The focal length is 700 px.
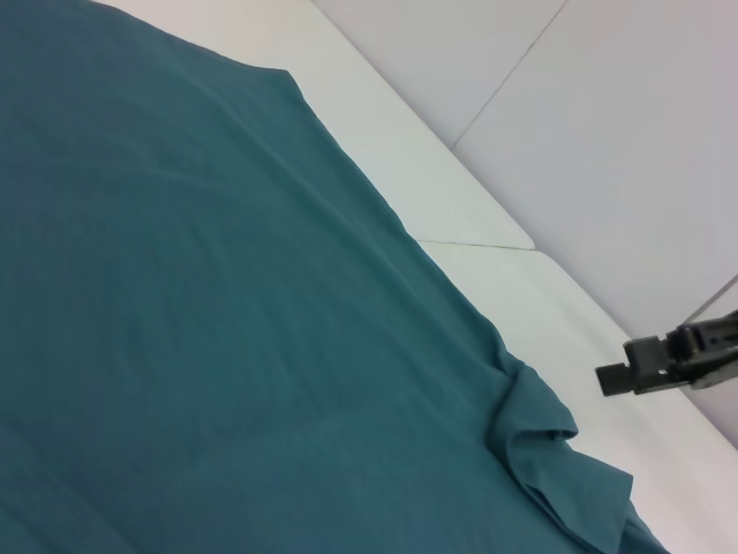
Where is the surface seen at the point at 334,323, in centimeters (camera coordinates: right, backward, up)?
(-1.7, -46.3, -2.8)

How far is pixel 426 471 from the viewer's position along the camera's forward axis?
406 millimetres

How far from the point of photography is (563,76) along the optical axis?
0.867 metres

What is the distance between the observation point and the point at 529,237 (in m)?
0.911

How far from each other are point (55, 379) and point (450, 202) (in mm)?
572

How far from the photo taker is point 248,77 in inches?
27.37

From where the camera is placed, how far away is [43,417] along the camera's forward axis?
28.4 centimetres

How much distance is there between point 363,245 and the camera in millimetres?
568

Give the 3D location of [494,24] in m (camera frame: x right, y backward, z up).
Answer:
(0.174, -0.924, 0.335)

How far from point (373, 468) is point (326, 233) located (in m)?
0.222

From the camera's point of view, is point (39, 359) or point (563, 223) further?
point (563, 223)

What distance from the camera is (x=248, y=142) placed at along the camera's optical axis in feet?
1.934

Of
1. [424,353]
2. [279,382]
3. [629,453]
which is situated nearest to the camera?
[279,382]

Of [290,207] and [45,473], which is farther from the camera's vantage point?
[290,207]

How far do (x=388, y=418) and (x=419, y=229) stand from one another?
29.9 cm

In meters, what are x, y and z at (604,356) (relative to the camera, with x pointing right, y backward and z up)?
(0.252, -0.731, -0.078)

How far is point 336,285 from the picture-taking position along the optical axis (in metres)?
0.501

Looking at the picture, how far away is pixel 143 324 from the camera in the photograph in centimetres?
35.8

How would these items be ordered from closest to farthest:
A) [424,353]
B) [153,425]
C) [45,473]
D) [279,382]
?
[45,473]
[153,425]
[279,382]
[424,353]

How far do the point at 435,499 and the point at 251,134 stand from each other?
1.148 ft

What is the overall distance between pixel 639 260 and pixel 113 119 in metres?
0.604

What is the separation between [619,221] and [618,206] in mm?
18

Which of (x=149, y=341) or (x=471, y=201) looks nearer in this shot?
(x=149, y=341)
